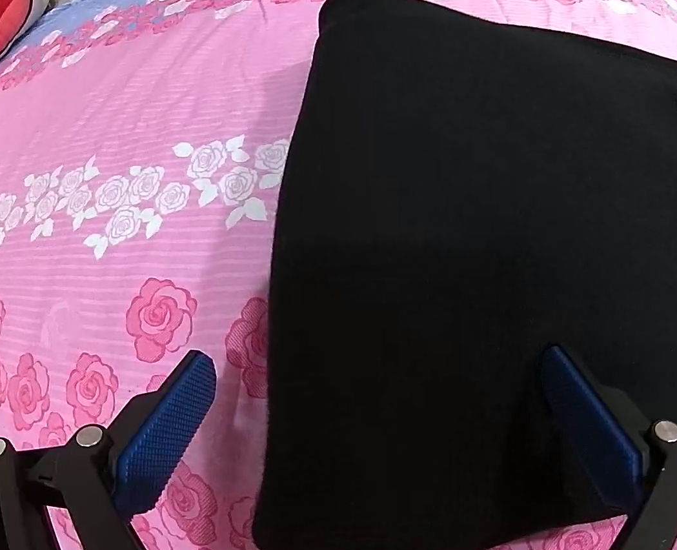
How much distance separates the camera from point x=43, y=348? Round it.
16cm
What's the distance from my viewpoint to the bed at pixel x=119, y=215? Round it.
19cm
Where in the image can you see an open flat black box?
Not found
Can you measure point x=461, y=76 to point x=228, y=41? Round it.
21cm
